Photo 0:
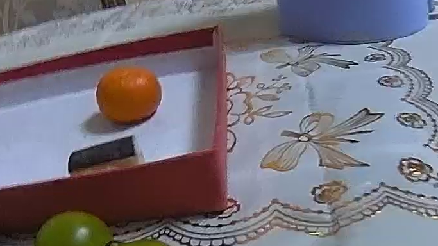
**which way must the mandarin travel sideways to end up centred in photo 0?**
right

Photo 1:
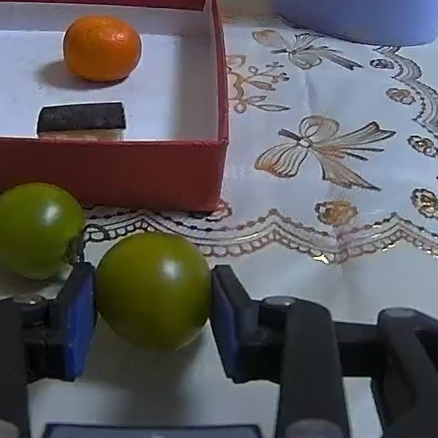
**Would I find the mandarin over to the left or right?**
left

